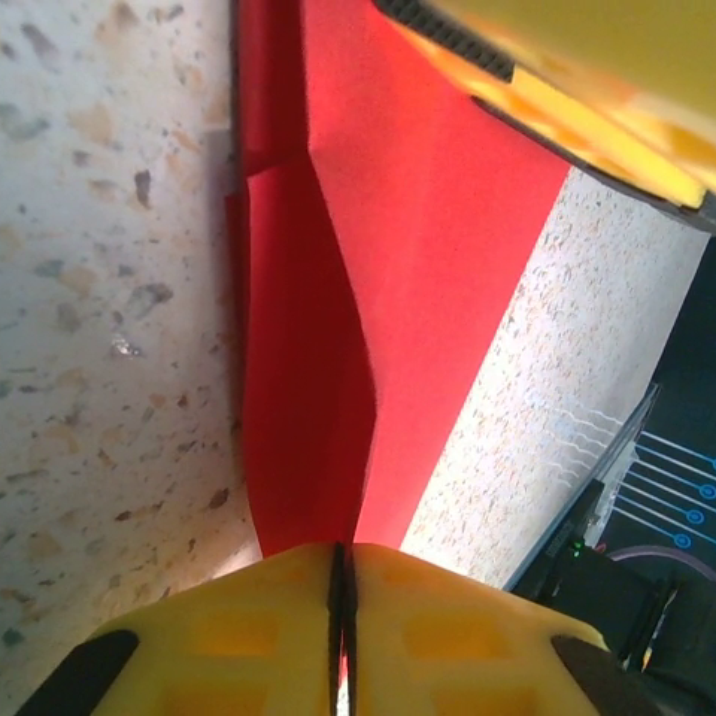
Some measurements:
The along-axis distance from the fingertips to the red sheet at (390, 212) works out to 0.022 m.
To aim the arm at the red sheet at (390, 212), jog it 0.007 m to the right and 0.052 m up.
